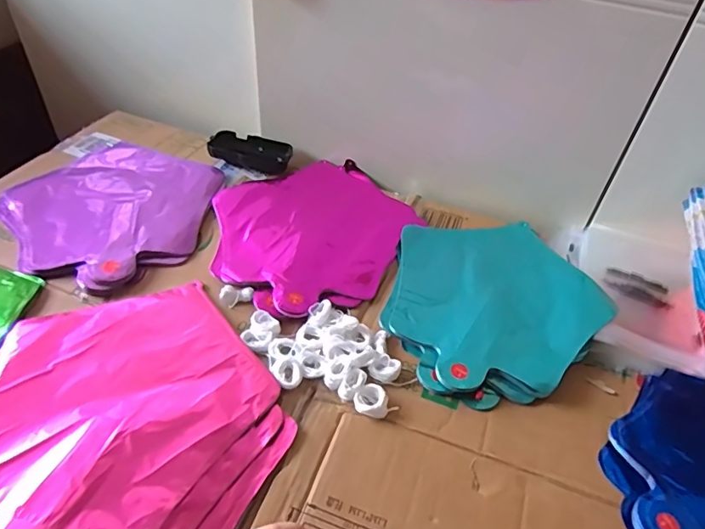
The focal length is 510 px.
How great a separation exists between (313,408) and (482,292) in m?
0.223

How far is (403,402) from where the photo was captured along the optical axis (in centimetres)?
45.2

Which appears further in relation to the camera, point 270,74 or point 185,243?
point 270,74

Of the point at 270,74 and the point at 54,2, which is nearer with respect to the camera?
the point at 270,74

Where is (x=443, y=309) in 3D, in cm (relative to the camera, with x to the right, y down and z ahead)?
(9.4, 4.6, 52.3)

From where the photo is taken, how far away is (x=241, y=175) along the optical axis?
0.693m

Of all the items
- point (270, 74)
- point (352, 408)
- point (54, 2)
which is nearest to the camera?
point (352, 408)

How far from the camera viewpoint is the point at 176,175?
663 mm

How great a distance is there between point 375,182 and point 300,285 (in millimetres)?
251

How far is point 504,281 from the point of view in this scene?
56.3 cm

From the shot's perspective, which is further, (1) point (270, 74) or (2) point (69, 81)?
(2) point (69, 81)

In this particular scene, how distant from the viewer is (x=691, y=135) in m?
0.622

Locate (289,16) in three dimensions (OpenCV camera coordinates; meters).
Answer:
(-0.077, -0.304, 0.615)

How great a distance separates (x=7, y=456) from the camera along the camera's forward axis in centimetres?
38.8

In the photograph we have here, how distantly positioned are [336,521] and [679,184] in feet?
1.910

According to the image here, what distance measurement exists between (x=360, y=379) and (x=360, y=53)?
412 millimetres

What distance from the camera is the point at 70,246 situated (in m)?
0.554

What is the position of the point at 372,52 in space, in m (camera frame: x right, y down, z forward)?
(0.025, -0.269, 0.635)

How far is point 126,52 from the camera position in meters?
1.068

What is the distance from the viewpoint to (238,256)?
55.8cm

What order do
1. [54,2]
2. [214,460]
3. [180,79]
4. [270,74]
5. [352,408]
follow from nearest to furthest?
[214,460] → [352,408] → [270,74] → [54,2] → [180,79]

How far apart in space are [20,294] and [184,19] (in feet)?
2.647

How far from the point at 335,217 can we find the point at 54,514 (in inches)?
15.44
